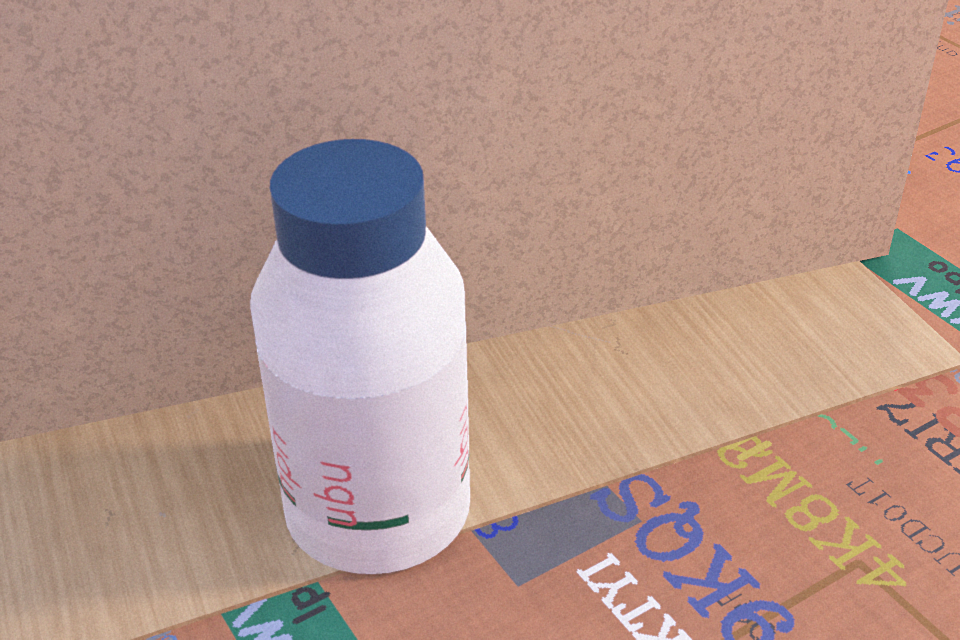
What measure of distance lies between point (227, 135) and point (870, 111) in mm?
172

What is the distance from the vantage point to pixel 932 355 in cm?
34.8

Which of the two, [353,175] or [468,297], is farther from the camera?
[468,297]

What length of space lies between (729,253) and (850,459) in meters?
0.072

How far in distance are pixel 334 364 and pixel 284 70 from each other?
0.245 ft

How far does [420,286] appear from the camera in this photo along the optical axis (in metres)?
0.255

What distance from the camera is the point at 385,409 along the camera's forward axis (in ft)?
0.857

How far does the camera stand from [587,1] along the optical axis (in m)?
0.300

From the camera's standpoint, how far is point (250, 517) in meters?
0.307

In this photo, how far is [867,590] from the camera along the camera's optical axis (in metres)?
0.289

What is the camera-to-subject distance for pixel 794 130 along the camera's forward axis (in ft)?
1.124

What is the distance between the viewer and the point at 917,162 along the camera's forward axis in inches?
16.69

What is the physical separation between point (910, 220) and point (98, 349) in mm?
244

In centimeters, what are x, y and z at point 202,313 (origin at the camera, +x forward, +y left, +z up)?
(32.2, 6.9, 0.2)

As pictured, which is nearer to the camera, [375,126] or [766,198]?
[375,126]

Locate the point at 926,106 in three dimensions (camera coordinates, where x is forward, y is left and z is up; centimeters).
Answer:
(45.1, -15.7, 7.5)
